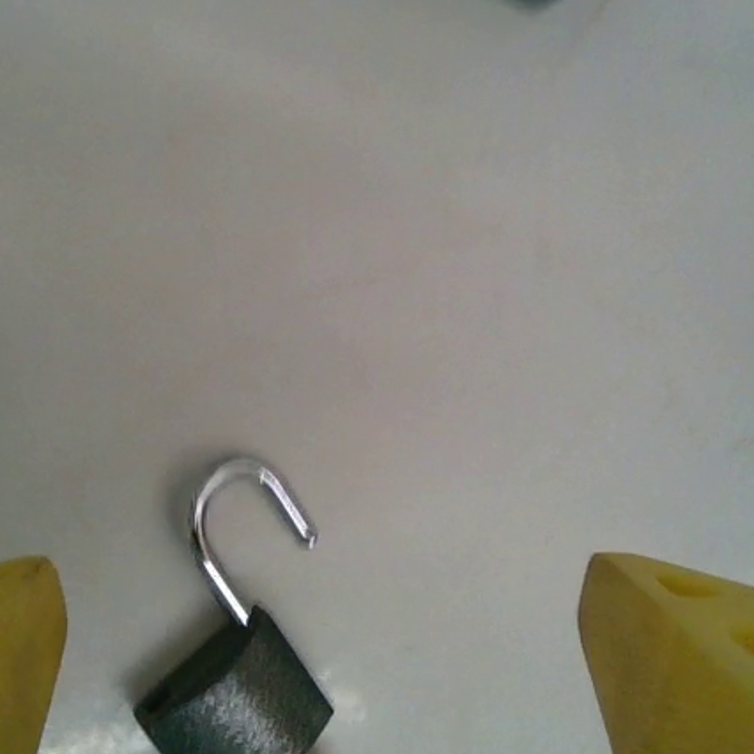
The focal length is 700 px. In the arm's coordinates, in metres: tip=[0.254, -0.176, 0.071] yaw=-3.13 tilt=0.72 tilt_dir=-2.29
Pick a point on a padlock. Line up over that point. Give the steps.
Padlock: at (236, 707)
Spot straight below the gripper: (181, 522)
Error right in the image ≈ 0.008 m
Error up in the image ≈ -0.036 m
Image right, in the arm's axes = (cos(yaw), sin(yaw)) = (cos(-3.13), sin(-3.13)) = (-1.000, -0.012)
Image up, in the arm's axes = (-sin(yaw), cos(yaw)) = (0.012, -1.000)
Move = error right · image right + error up · image up = 0.008 · (-1.000, -0.012) + (-0.036) · (0.012, -1.000) = (-0.008, 0.036) m
New position = tip + move = (0.254, -0.176) + (-0.008, 0.036) = (0.246, -0.140) m
Distance to move = √((-0.008)² + 0.036²) = 0.037 m
Lined up already (within 0.02 m)? 0.037 ≥ 0.02, so no
